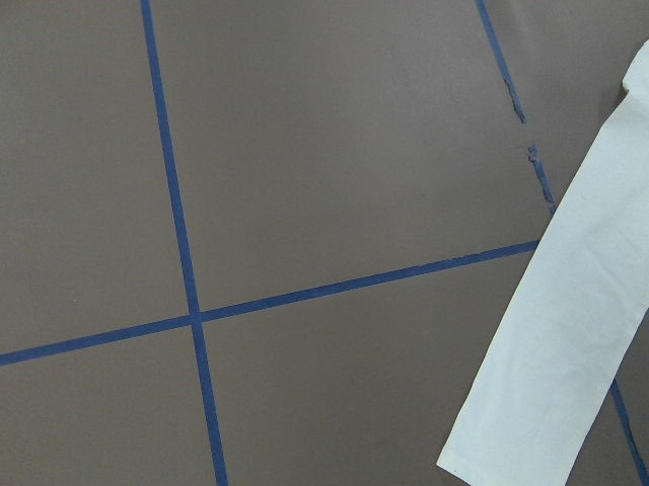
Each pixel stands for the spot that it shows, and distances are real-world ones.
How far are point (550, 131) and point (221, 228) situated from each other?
0.394 metres

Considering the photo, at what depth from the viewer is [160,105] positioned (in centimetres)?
50.3

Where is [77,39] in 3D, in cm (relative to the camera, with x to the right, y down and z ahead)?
(-26.8, -22.4, 51.0)

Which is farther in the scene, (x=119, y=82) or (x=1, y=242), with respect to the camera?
(x=119, y=82)

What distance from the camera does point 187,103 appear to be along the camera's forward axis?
1.664 ft

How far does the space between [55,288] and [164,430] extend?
6.69 inches

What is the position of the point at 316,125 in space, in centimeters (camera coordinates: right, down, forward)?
(-0.9, -13.3, 51.9)

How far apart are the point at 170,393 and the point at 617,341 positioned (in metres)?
0.456

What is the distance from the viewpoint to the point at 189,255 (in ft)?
1.535

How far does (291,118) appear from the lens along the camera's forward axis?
0.517 meters

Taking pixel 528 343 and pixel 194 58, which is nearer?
pixel 528 343

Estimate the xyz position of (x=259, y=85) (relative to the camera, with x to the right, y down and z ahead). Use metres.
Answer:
(-0.073, -0.178, 0.522)

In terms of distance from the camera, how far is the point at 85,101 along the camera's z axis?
494 mm

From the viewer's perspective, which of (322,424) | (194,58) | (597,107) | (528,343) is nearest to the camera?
(322,424)

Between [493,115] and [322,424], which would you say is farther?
[493,115]

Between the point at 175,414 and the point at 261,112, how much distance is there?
31.8cm

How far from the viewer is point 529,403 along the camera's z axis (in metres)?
0.469

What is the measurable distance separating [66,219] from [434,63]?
43.8 centimetres

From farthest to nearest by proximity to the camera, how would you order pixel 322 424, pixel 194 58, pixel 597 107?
1. pixel 597 107
2. pixel 194 58
3. pixel 322 424

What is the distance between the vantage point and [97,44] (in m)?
0.512

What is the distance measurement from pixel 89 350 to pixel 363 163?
0.329m

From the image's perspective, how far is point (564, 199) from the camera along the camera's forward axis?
53.2 centimetres

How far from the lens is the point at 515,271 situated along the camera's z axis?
1.653 ft
